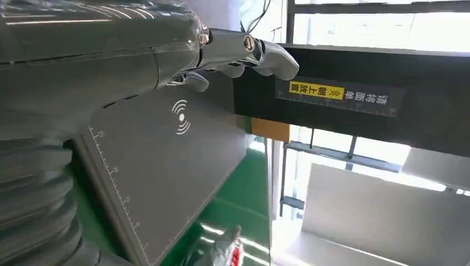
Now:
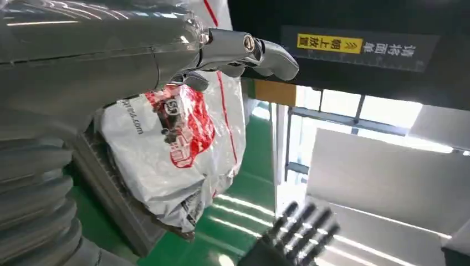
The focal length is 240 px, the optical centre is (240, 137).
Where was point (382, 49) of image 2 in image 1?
[360, 96]
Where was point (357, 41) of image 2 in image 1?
[340, 89]
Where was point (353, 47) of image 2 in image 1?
[336, 94]
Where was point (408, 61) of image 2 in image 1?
[383, 108]
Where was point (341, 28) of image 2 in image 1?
[326, 78]
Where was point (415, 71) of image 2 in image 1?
[390, 116]
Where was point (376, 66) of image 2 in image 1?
[357, 110]
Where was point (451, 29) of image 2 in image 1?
[415, 83]
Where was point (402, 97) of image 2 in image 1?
[380, 138]
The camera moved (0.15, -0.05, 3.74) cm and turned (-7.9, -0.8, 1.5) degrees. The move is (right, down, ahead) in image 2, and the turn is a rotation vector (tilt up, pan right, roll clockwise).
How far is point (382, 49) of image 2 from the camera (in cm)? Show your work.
Same point in image 1: (360, 96)
Lens distortion: small
Corrected for the turn = (360, 96) rotated by (7.9, 0.8, -1.5) degrees = (367, 57)
Parallax in x = 367 - 382 = -15 px
Pixels from centre = 367 - 240 = 127 px
Depth = (focal length * move right - pixels from centre * move ahead) / parallax = (240 * 0.15 - 127 * 3.74) / (-15) = (36 - 474.98) / (-15) = -438.98 / (-15) = 29.3 cm
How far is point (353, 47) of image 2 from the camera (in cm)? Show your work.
Same point in image 1: (336, 94)
Lens distortion: small
Corrected for the turn = (336, 94) rotated by (7.9, 0.8, -1.5) degrees = (342, 56)
Parallax in x = 342 - 353 = -11 px
Pixels from centre = 342 - 240 = 102 px
Depth = (focal length * move right - pixels from centre * move ahead) / parallax = (240 * 0.15 - 102 * 3.74) / (-11) = (36 - 381.48) / (-11) = -345.48 / (-11) = 31.4 cm
